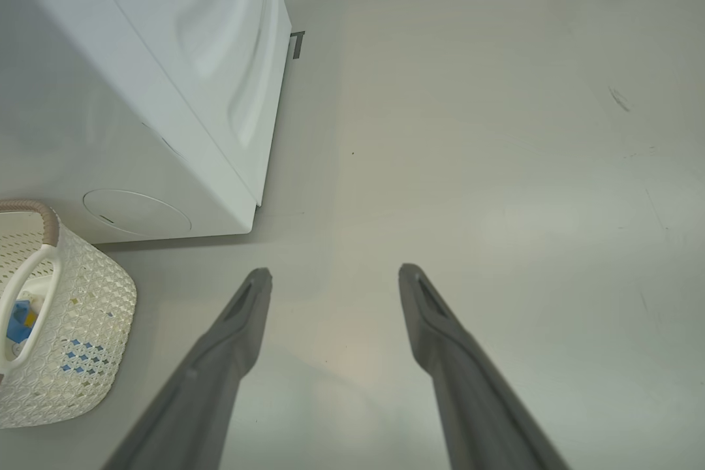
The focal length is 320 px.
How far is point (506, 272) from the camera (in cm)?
32.2
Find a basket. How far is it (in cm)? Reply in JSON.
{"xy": [0, 240], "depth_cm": 37.3}
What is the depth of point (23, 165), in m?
0.269
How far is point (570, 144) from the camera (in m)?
0.372
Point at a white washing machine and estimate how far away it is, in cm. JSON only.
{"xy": [99, 100], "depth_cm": 20.7}
